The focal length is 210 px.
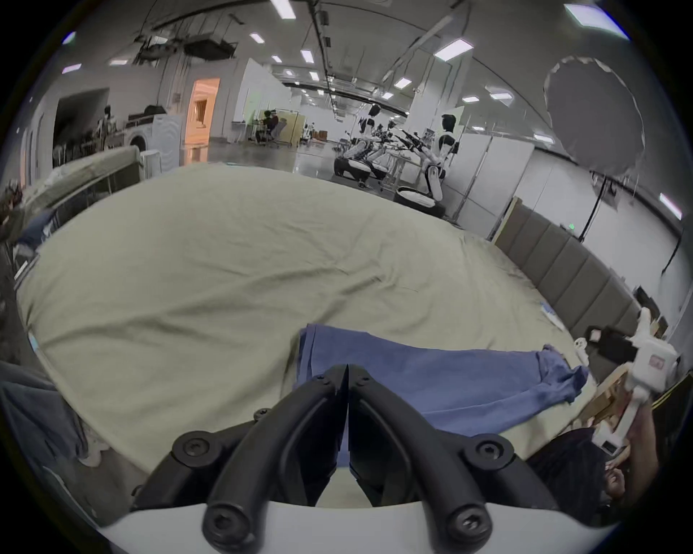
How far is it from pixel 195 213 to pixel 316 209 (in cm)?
34.9

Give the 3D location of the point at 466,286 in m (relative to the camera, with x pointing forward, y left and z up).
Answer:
(0.497, -0.324, -0.024)

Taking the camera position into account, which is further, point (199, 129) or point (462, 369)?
point (199, 129)

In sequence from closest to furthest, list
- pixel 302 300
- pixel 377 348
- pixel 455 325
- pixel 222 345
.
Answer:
pixel 222 345, pixel 377 348, pixel 302 300, pixel 455 325

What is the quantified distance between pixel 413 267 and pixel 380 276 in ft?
0.427

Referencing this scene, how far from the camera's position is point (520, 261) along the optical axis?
0.915 metres

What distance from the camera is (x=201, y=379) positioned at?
15.7 centimetres

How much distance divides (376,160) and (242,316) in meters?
5.433

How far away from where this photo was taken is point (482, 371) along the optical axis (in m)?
0.257

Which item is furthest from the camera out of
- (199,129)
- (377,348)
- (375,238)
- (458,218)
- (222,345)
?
(199,129)

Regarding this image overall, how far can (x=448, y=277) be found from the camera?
0.502 m

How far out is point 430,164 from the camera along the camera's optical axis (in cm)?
220.1

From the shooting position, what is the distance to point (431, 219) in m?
1.012

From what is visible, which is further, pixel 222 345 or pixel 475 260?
pixel 475 260

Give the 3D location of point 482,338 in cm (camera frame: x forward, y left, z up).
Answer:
(34.5, -27.4, -12.3)

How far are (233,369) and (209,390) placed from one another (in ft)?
0.117

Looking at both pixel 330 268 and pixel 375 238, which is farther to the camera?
pixel 375 238

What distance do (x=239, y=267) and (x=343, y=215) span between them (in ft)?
1.318

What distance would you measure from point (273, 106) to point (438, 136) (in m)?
6.680

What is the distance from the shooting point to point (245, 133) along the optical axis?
5.143m

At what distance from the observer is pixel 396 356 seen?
24.6 centimetres

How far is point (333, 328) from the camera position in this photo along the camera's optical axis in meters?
0.253

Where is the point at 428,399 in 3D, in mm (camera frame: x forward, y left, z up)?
(196, -93, -138)
